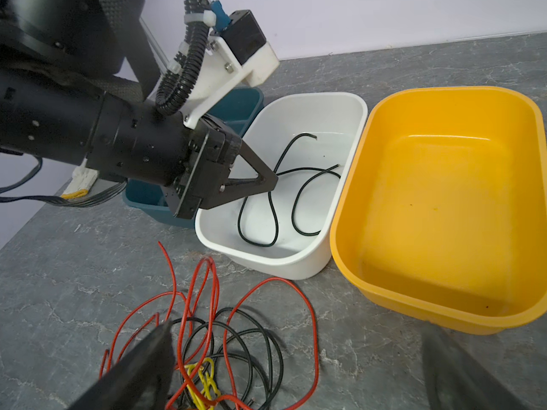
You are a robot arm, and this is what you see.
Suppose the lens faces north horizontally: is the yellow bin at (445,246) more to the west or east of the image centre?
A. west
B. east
B

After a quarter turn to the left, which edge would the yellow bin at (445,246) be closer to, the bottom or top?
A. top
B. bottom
A

